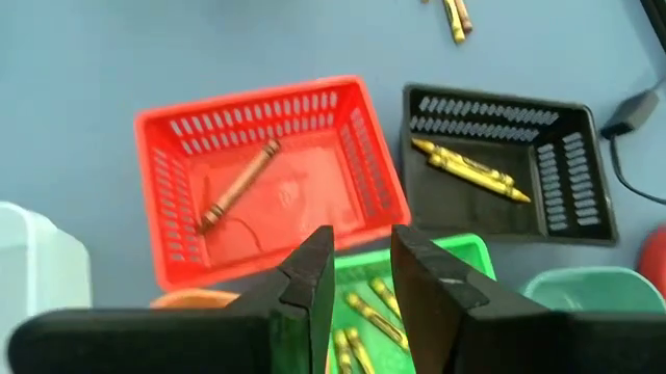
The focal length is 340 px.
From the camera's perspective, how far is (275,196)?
0.261 meters

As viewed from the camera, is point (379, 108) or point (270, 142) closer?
point (270, 142)

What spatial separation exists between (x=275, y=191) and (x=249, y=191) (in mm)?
20

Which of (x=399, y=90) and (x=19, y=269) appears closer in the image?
(x=19, y=269)

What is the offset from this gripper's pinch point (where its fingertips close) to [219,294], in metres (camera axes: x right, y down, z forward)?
(-0.072, 0.041, 0.075)

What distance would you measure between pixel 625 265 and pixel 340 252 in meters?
0.248

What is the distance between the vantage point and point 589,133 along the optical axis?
26.0 centimetres

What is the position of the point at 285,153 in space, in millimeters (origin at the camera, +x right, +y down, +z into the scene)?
(-36, -26, 273)

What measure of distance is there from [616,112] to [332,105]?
28.7cm

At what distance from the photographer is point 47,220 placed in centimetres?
19.2

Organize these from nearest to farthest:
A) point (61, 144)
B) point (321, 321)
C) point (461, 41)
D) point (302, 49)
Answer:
point (321, 321), point (61, 144), point (302, 49), point (461, 41)

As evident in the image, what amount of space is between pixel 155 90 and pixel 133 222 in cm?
10.9

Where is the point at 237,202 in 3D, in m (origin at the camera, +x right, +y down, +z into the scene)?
(-0.070, 0.013, 0.256)

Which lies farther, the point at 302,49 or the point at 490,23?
the point at 490,23

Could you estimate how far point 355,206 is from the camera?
0.874 ft

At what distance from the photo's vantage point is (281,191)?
0.263m

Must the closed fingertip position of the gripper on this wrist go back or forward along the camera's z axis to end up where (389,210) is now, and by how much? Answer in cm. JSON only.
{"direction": "forward", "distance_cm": 11.8}

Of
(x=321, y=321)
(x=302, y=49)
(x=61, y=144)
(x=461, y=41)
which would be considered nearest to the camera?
(x=321, y=321)

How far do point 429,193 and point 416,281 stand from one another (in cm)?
20.6

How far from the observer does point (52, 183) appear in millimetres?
244

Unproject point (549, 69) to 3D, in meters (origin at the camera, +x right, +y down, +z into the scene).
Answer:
(0.222, -0.117, 0.340)

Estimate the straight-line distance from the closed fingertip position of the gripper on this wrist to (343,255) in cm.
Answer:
15.3

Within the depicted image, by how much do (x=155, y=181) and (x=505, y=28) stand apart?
358mm

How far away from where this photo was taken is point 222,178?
0.260 metres

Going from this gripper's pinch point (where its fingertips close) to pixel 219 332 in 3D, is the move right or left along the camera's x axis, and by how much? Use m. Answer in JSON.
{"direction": "left", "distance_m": 0.022}

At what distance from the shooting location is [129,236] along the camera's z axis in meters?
0.241

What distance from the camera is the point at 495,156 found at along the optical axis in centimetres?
29.9
